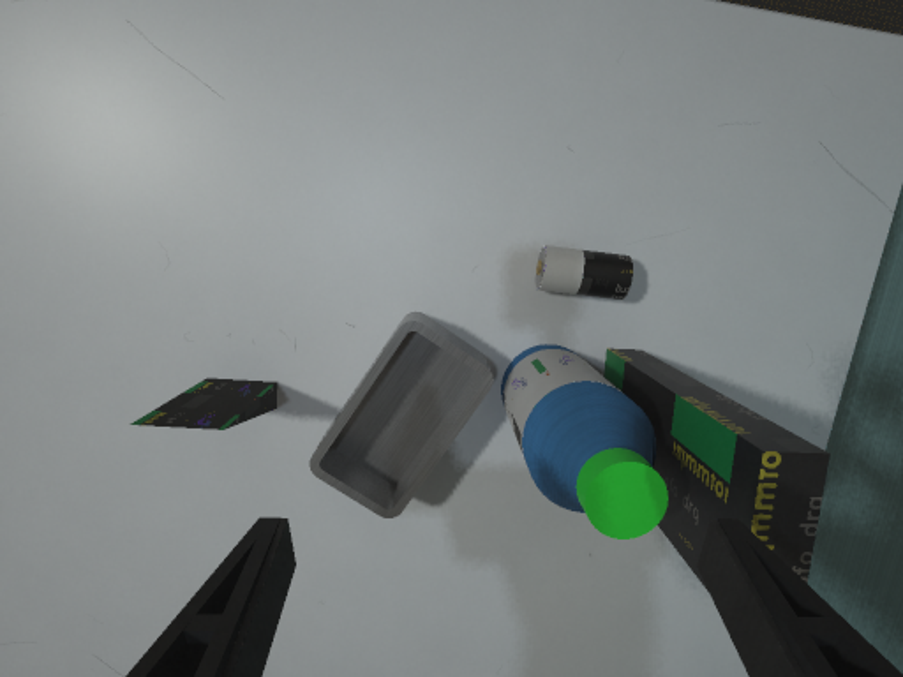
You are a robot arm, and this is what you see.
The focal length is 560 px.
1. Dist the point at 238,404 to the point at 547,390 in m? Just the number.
0.162
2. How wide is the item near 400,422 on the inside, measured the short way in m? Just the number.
0.050
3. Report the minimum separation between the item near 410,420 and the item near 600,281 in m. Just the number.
0.050
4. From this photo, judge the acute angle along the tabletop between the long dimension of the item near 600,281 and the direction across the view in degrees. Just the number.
7
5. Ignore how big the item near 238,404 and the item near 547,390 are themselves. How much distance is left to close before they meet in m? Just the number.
0.138
